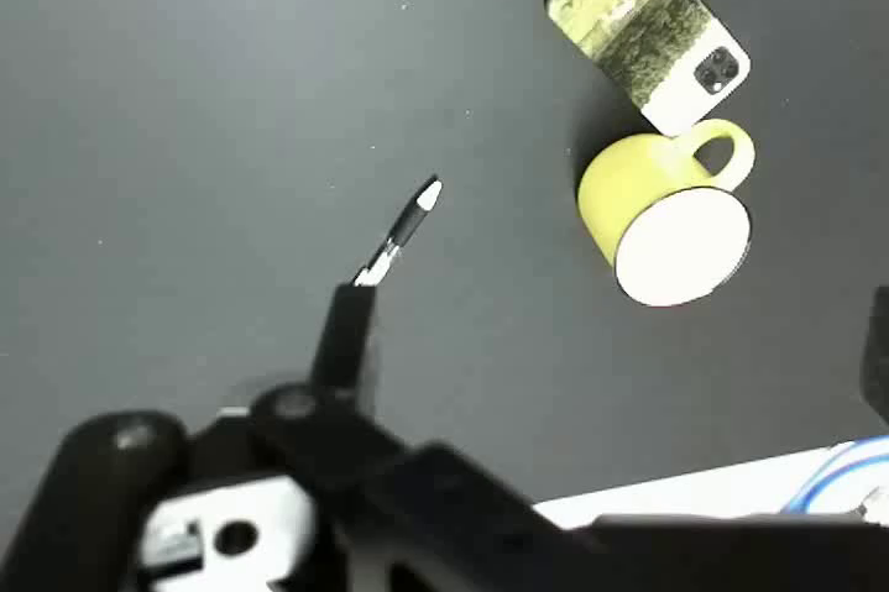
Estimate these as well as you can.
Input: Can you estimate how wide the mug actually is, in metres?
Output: 0.099 metres
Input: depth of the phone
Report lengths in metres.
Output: 0.572 metres
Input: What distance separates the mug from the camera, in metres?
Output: 0.570 metres
